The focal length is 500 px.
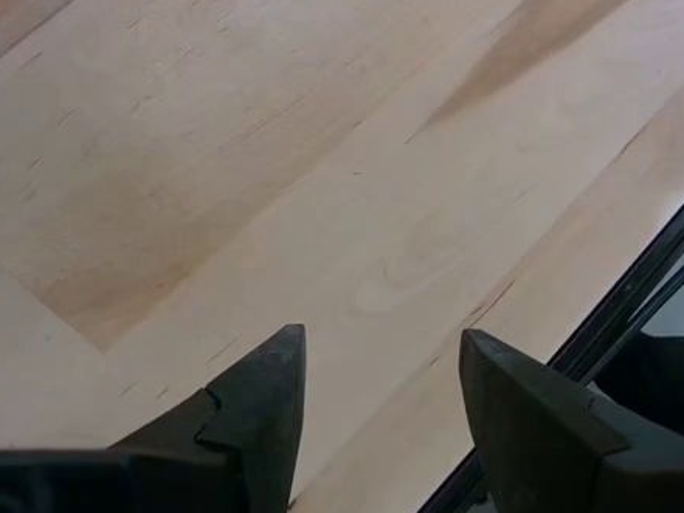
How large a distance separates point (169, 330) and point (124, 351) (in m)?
0.014

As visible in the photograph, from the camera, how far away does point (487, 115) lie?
191 mm

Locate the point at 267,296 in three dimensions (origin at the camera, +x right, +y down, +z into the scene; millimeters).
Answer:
(-25, 13, 166)

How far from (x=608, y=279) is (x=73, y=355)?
0.222 metres

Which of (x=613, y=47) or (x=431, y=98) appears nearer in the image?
(x=431, y=98)

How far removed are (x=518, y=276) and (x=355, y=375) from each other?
0.081 m

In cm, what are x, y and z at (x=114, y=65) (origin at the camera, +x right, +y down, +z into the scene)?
(-6.3, -5.2, 13.8)

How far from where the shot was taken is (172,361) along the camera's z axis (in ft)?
0.513

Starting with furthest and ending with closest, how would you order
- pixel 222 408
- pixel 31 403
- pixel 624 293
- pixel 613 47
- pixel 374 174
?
pixel 624 293
pixel 613 47
pixel 374 174
pixel 31 403
pixel 222 408

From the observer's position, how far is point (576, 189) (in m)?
0.216

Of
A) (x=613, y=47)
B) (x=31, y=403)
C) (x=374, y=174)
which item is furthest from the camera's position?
(x=613, y=47)

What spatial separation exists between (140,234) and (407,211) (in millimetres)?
91

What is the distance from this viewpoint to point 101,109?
0.138m

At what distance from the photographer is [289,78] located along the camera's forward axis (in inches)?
6.25

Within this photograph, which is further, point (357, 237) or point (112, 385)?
point (357, 237)

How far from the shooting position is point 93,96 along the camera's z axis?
0.450 ft

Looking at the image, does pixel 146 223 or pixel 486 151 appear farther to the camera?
pixel 486 151

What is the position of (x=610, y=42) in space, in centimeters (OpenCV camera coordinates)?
(11.3, -9.0, 21.2)

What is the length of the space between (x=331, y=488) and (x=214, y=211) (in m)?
0.112

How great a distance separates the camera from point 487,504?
22.0 centimetres

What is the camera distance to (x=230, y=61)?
0.151 meters

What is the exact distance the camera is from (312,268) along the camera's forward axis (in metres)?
0.171
